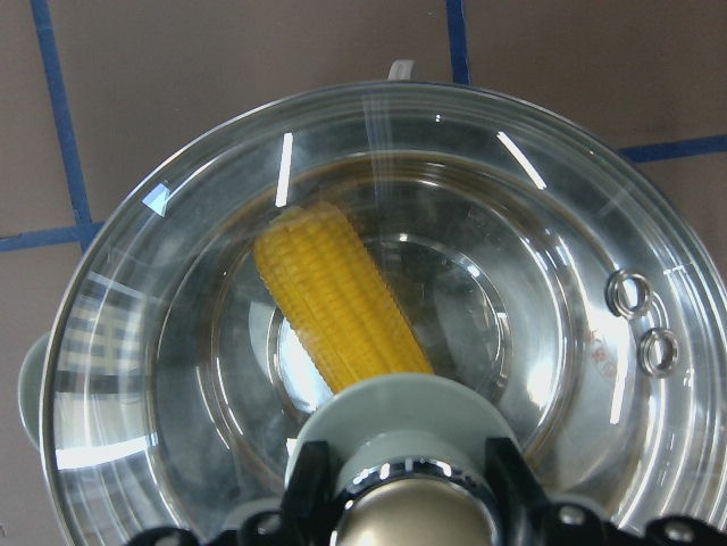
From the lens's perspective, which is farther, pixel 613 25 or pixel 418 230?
pixel 613 25

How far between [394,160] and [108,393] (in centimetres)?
13.8

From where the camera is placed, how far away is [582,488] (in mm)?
229

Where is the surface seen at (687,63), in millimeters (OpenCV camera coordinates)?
(185, -120, 305)

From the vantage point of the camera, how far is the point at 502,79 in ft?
1.009

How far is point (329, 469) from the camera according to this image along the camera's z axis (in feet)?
0.484

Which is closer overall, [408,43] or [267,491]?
[267,491]

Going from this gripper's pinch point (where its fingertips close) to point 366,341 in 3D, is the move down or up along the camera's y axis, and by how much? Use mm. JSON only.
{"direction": "up", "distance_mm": 27}

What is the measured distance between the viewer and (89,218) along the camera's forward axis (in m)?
0.323

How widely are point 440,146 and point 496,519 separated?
0.406 ft

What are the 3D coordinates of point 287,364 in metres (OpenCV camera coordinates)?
(-0.046, 0.052, 0.290)

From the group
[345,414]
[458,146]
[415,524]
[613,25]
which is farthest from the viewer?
[613,25]

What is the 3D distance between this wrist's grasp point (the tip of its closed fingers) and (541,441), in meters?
0.136

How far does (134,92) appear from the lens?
311 millimetres

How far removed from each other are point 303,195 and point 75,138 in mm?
186

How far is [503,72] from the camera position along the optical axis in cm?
30.7

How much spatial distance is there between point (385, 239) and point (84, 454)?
15.9 centimetres

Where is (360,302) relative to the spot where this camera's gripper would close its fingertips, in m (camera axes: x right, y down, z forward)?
(-0.015, -0.045, 0.077)

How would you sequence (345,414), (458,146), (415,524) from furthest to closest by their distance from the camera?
(458,146)
(345,414)
(415,524)

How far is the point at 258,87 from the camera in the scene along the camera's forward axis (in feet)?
1.016

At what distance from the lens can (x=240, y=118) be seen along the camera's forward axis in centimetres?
17.4

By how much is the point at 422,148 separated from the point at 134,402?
0.486 feet

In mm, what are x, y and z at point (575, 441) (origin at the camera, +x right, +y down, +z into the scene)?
(95, 80, 244)

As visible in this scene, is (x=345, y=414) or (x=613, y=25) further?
(x=613, y=25)

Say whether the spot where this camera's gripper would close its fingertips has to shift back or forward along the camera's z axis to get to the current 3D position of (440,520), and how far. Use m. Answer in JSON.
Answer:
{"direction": "back", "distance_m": 0.036}

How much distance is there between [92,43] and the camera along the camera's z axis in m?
0.307

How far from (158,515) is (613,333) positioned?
0.200 meters
